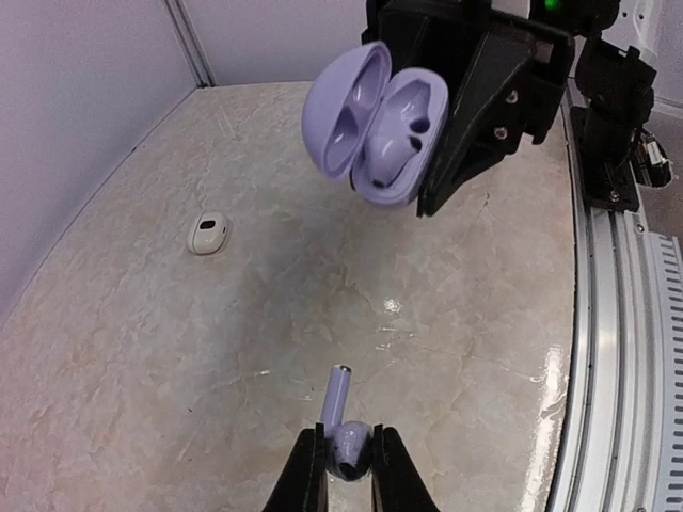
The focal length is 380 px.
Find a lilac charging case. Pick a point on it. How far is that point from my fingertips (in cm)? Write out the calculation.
Where the fingertips would meet: pixel (347, 443), depth ~ 9.4 cm
Lilac charging case: pixel (370, 127), depth ~ 11.1 cm
Ahead = object depth - fingertip depth = 11.1 - 9.4 = 1.7 cm
Right of the fingertips ~ 0.7 cm
Down from the fingertips ~ -9.0 cm
Distance = sqrt(ahead**2 + right**2 + down**2) = sqrt(1.7**2 + 0.7**2 + (-9.0)**2) = 9.2 cm
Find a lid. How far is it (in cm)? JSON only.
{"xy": [343, 100], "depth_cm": 10.0}
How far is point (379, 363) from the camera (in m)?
0.30
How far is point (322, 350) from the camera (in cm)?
31.2
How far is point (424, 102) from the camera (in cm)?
11.3
